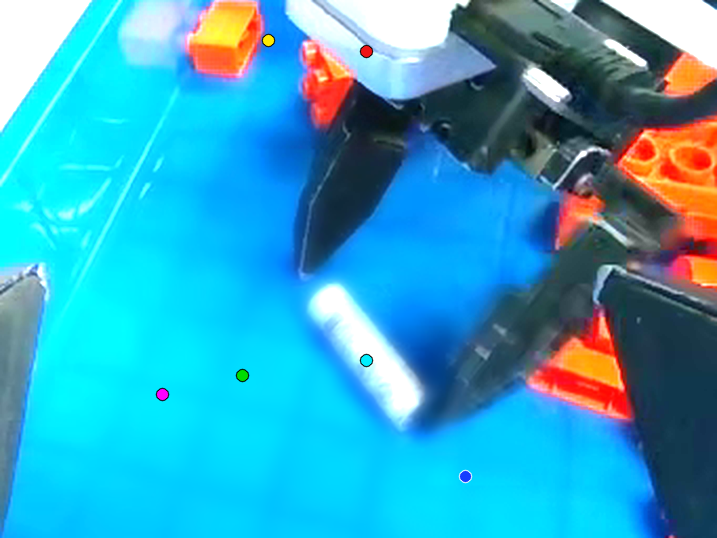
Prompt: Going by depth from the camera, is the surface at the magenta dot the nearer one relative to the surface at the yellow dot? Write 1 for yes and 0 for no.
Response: 1

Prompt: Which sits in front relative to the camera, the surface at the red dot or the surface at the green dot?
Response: The surface at the red dot.

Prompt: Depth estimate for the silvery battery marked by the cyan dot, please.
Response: 0.232 meters.

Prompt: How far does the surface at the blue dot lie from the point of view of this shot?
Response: 0.222 meters.

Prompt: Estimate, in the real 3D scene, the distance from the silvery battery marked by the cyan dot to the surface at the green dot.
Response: 0.035 meters.

